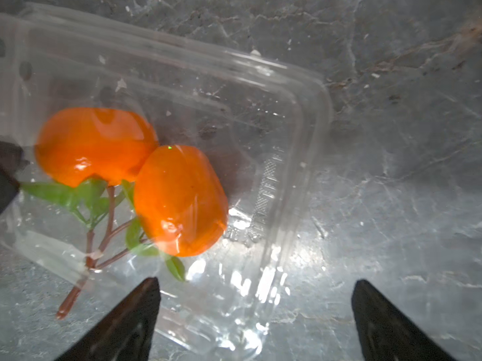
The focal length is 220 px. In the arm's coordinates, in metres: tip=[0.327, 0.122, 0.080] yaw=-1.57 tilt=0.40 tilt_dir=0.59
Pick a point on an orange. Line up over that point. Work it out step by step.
Orange: pixel (180, 198)
Where the gripper would land: (282, 223)
Gap right in the image ≈ -0.053 m
Gap up in the image ≈ 0.026 m
Image right, in the arm's axes = (cos(yaw), sin(yaw)) = (cos(-1.57), sin(-1.57)) = (0.001, -1.000)
Image up, in the arm's axes = (-sin(yaw), cos(yaw)) = (1.000, 0.001)
Move = gap right × image right + gap up × image up = -0.053 × (0.001, -1.000) + 0.026 × (1.000, 0.001) = (0.026, 0.053) m
Target = tip + move = (0.327, 0.122) + (0.026, 0.053) = (0.353, 0.175) m
Length of the move = √(0.026² + 0.053²) = 0.059 m
Already lined up (within 0.02 m)? 0.059 ≥ 0.02, so no
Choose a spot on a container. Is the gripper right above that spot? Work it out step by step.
Container: pixel (225, 101)
Where the gripper would land: (282, 223)
Gap right in the image ≈ -0.041 m
Gap up in the image ≈ 0.082 m
Image right, in the arm's axes = (cos(yaw), sin(yaw)) = (cos(-1.57), sin(-1.57)) = (0.001, -1.000)
Image up, in the arm's axes = (-sin(yaw), cos(yaw)) = (1.000, 0.001)
Move = gap right × image right + gap up × image up = -0.041 × (0.001, -1.000) + 0.082 × (1.000, 0.001) = (0.082, 0.041) m
Target = tip + move = (0.327, 0.122) + (0.082, 0.041) = (0.409, 0.163) m
Length of the move = √(0.082² + 0.041²) = 0.092 m
Lined up (within 0.02 m)? 0.092 ≥ 0.02, so no
